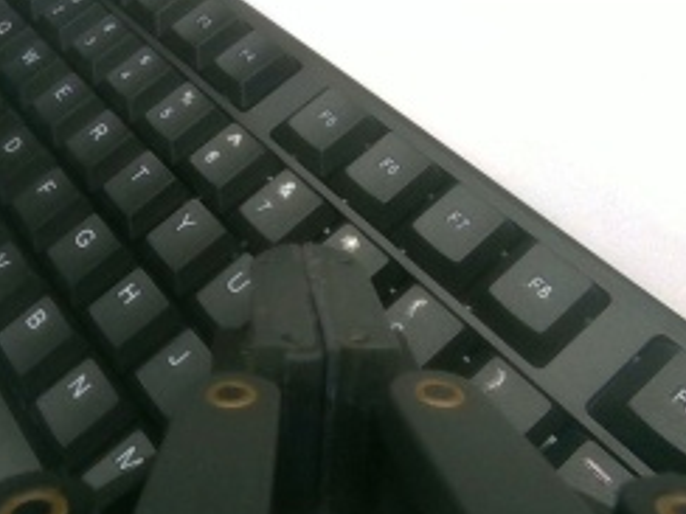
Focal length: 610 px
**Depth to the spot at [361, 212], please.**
13.1 cm

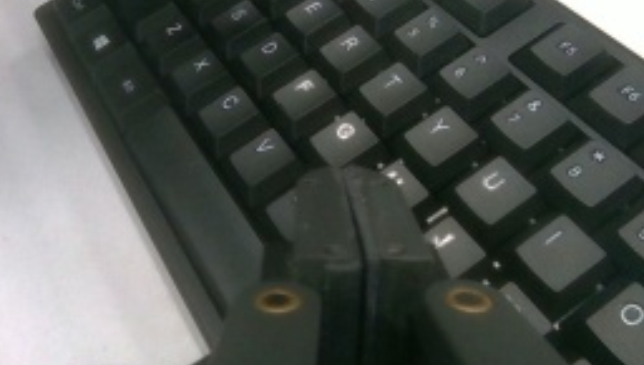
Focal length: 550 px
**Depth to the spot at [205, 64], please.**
16.0 cm

